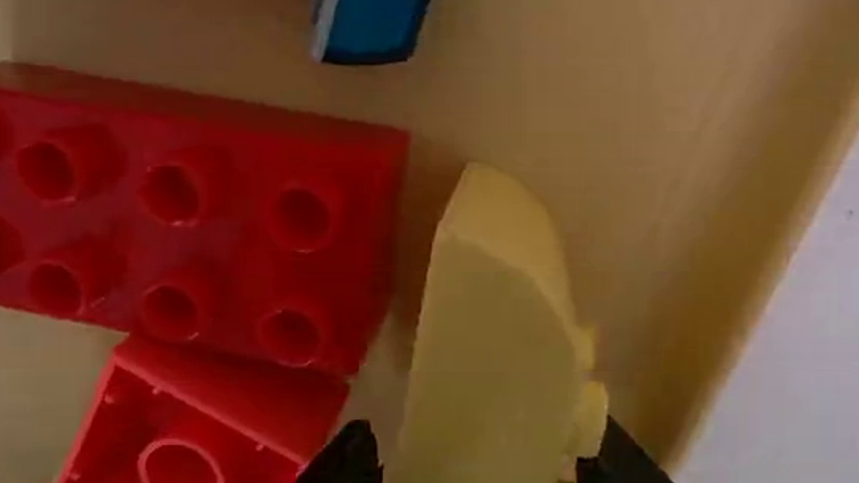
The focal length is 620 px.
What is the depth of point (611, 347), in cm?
10.1
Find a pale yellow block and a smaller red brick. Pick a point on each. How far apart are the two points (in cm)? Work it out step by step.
Pale yellow block: at (492, 376), depth ≈ 7.3 cm
Smaller red brick: at (193, 461), depth ≈ 9.2 cm
Difference in the image plane ≈ 4.8 cm
Depth difference = 9.2 - 7.3 = 1.9 cm
Distance = √(difference in the image plane² + depth difference²) = √(4.8² + 1.9²) = 5.2 cm
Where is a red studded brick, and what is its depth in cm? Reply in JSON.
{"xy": [177, 217], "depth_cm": 7.8}
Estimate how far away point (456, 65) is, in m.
0.091
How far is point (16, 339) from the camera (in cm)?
11.6
